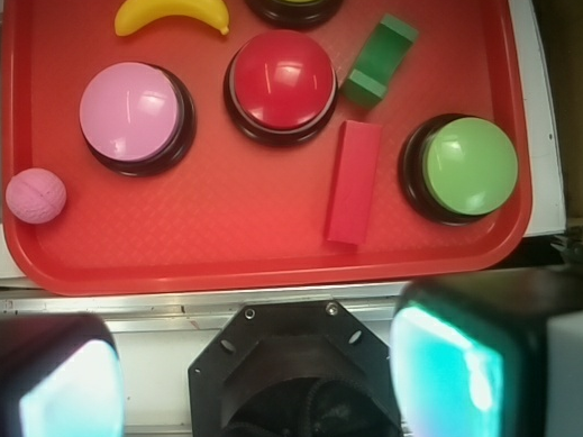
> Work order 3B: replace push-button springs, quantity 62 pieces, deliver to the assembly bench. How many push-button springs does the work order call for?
62 pieces
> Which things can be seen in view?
Push buttons, a red block, a green block, a pink ball, a yellow banana, a red tray and parts of a gripper.
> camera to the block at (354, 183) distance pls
0.284 m
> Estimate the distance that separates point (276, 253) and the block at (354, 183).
0.080 m
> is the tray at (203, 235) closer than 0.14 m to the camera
nope
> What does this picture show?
A robot gripper's view of a red tray holding colorful push buttons, blocks, a small pink ball and a toy banana.
